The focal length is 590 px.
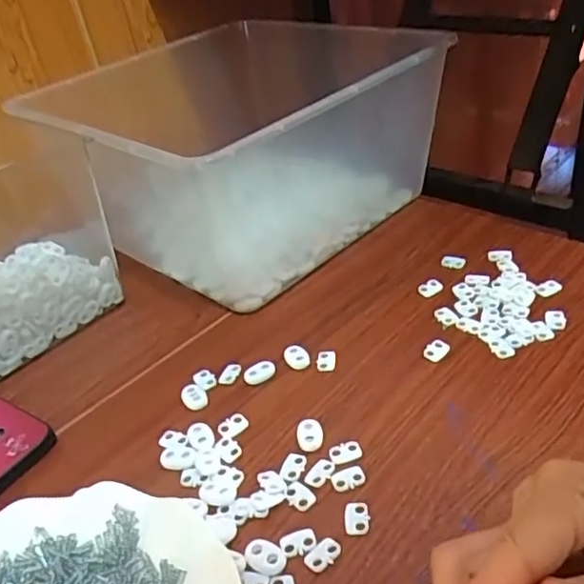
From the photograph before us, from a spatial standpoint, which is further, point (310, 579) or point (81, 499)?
point (81, 499)

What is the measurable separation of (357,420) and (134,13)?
553 mm

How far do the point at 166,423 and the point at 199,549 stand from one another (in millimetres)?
114

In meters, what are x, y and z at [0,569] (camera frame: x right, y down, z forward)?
(-0.150, 0.143, 0.304)

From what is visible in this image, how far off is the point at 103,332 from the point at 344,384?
21.7cm

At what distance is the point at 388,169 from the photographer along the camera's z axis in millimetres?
663

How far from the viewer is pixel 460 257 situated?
489 millimetres

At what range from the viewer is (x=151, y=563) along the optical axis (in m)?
0.29

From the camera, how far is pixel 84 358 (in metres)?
0.47

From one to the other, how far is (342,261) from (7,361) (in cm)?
27.8

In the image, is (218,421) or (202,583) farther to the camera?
(218,421)

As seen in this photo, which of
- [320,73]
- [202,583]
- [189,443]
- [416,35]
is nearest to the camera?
[202,583]

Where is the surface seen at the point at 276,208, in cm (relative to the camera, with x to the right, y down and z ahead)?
(-1.4, -7.7, 55.3)

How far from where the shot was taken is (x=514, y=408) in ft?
1.17

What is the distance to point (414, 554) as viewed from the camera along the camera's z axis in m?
0.29

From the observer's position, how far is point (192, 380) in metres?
0.42

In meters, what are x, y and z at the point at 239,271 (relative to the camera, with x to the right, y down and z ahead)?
(-0.043, -0.016, 0.488)

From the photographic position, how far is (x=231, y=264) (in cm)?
49.3

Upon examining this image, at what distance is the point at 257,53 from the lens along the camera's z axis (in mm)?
685

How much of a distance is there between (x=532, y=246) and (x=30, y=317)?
40.6 cm

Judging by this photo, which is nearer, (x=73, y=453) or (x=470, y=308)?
(x=73, y=453)

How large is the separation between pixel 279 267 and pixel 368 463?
0.678 feet

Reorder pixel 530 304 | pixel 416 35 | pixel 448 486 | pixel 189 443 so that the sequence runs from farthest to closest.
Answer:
pixel 416 35, pixel 530 304, pixel 189 443, pixel 448 486
